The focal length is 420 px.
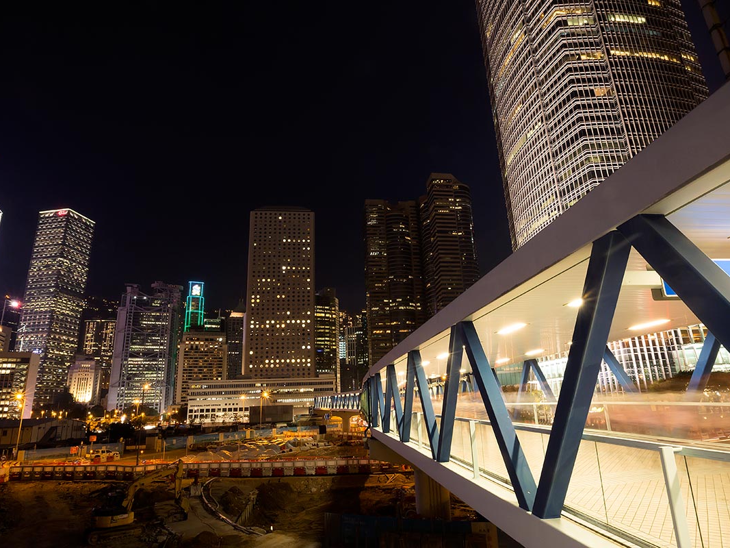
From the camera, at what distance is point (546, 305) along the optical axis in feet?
19.7

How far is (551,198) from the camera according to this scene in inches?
2674

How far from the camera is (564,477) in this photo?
13.2 feet

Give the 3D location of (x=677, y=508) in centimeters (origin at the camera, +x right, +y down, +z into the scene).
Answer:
(218, 164, 302)

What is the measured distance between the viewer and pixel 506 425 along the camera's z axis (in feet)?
17.7

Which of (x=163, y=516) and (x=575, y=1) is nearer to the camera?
(x=163, y=516)

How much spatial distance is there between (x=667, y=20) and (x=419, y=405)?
8479cm

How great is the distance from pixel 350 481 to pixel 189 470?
11620mm

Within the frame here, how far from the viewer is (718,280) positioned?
256cm

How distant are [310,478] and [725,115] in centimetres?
3266

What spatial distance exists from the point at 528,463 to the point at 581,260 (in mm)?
2682

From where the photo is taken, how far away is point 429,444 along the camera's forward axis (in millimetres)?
8709

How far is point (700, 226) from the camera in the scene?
348 centimetres

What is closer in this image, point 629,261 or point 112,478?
point 629,261

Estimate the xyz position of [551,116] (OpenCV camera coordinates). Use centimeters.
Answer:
(3034, -2567, 6989)

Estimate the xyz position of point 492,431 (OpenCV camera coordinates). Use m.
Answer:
(1.90, 2.36, 6.36)

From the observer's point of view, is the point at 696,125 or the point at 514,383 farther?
the point at 514,383

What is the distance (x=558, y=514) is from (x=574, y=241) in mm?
2688

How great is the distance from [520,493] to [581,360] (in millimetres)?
2156

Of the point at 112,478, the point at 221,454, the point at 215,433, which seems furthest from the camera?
the point at 215,433

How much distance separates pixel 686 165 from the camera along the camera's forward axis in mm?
2622

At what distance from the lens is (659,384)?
1635cm

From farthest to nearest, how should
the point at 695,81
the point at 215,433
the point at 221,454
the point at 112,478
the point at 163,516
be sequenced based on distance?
the point at 695,81
the point at 215,433
the point at 221,454
the point at 112,478
the point at 163,516
